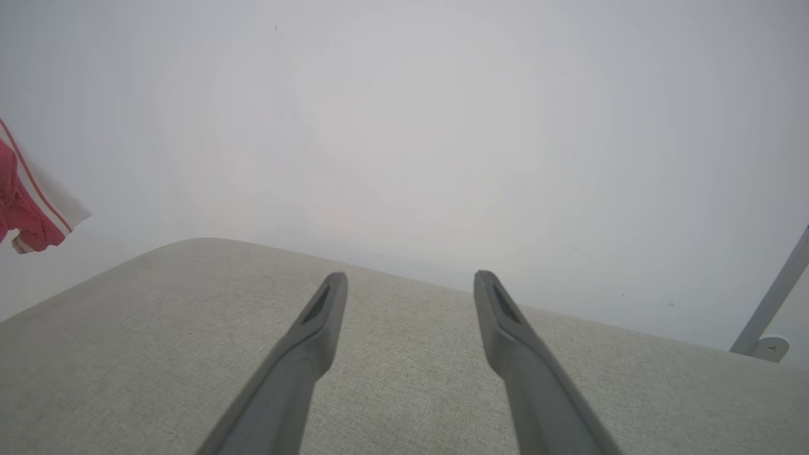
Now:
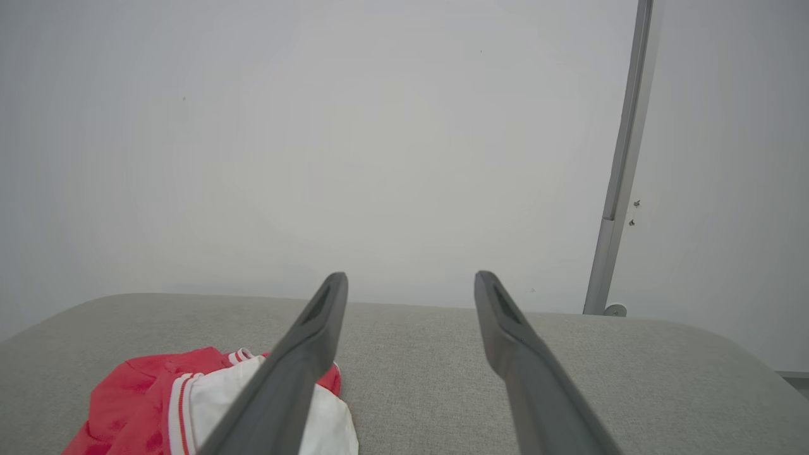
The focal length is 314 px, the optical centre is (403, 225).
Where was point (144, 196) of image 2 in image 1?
[230, 138]
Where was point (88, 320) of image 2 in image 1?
[172, 263]
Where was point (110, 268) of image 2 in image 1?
[201, 207]
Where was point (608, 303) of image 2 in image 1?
[764, 334]
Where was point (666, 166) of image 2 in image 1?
out of view
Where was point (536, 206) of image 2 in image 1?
[709, 198]
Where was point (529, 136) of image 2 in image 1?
[726, 96]
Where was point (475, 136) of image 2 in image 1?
[640, 89]
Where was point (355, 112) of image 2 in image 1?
[470, 48]
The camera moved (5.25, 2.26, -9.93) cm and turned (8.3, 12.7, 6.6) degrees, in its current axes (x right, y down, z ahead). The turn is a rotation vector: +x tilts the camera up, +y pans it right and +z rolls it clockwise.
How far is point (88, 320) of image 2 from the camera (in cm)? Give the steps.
Match in image 1: (172, 263)
Lens distortion: too large to triangulate
Depth by eye ≈ 49.6 cm
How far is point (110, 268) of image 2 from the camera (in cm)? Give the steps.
Match in image 1: (201, 207)
Lens distortion: too large to triangulate
Depth by eye ≈ 76.2 cm
